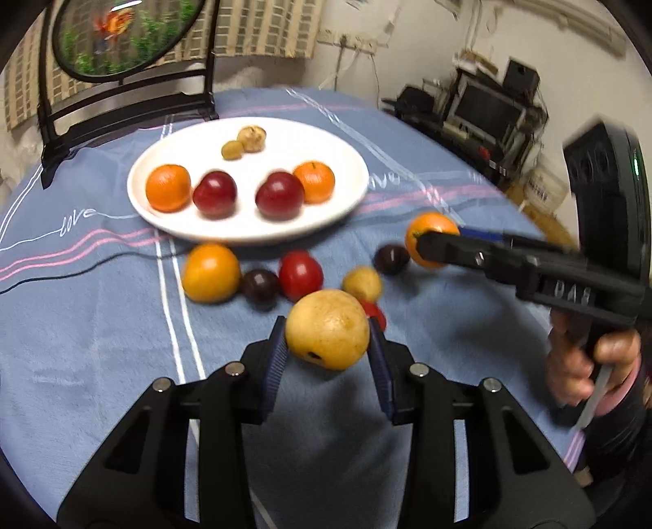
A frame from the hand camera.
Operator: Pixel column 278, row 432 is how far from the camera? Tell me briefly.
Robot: The depth of pixel column 278, row 432 is 10.9 centimeters.
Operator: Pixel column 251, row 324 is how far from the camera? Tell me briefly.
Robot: The depth of pixel column 251, row 324 is 15.3 centimeters.
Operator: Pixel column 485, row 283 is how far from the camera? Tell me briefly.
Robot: The depth of pixel column 485, row 283 is 21.7 centimeters.
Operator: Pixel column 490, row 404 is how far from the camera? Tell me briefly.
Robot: The depth of pixel column 490, row 404 is 5.3 centimeters.
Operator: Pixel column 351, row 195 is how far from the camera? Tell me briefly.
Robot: The depth of pixel column 351, row 195 is 22.1 centimeters.
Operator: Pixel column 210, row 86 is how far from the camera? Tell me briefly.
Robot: The depth of pixel column 210, row 86 is 34.1 centimeters.
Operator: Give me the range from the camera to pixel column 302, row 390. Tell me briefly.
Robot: From the lens, pixel column 302, row 390 is about 13.0 centimeters away.
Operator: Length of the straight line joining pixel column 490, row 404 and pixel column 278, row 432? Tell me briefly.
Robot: From pixel column 490, row 404 to pixel column 278, row 432 it is 10.6 centimeters.
